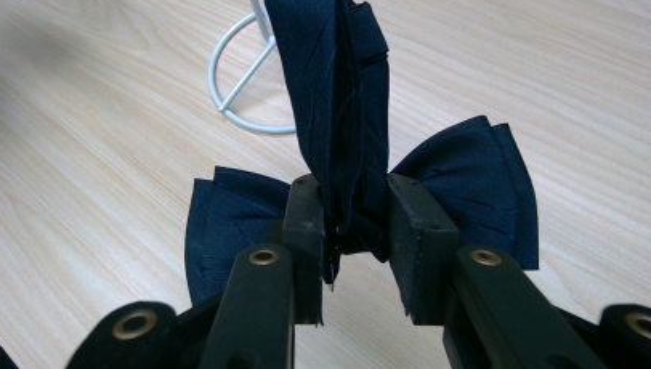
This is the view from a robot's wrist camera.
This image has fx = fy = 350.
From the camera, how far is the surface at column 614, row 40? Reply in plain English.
It's about 271 mm away.
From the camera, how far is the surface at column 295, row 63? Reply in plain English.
It's about 83 mm away.
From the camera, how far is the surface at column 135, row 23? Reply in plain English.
It's about 336 mm away.
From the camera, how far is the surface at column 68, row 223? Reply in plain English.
It's about 263 mm away.
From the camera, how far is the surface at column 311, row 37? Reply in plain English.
It's about 78 mm away.
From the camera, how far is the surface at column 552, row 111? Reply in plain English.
It's about 255 mm away.
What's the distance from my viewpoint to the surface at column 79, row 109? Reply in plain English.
About 303 mm from the camera.
